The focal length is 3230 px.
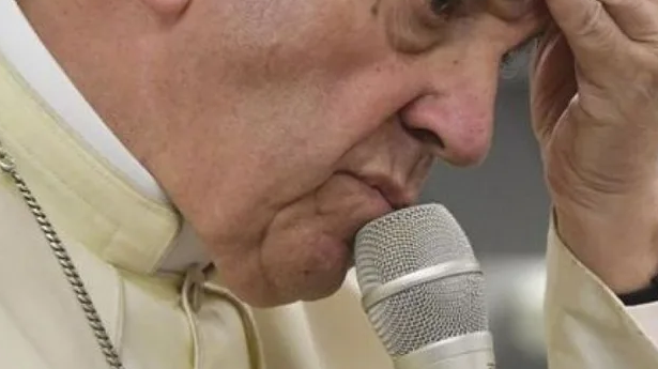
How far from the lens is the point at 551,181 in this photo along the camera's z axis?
3.34 meters

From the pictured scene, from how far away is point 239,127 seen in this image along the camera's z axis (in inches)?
104

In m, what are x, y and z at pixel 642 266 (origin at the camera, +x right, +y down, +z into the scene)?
(0.32, 0.08, 3.26)

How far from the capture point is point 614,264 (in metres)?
3.23

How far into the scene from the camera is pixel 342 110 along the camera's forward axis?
2.61 metres

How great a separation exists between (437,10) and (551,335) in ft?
2.27

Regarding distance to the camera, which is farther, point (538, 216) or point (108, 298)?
point (538, 216)

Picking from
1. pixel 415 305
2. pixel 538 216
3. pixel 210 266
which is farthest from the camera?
pixel 538 216

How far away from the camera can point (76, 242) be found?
271cm

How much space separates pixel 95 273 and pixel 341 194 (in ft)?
0.71

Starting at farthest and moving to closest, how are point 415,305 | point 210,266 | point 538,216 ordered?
point 538,216, point 210,266, point 415,305

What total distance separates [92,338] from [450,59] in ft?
1.23

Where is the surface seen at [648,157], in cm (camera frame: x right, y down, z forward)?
(32, -3, 322)

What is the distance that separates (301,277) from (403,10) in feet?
0.81

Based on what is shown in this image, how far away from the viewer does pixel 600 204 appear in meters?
3.22

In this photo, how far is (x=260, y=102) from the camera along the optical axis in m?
2.63

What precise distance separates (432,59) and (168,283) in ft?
1.15

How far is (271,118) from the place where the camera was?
2626 mm

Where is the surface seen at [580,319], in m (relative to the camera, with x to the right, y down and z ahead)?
(0.25, 0.13, 3.19)

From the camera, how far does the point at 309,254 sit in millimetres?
2671

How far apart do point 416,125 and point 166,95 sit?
0.21 metres

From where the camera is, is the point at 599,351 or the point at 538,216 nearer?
the point at 599,351

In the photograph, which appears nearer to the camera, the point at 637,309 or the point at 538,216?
the point at 637,309
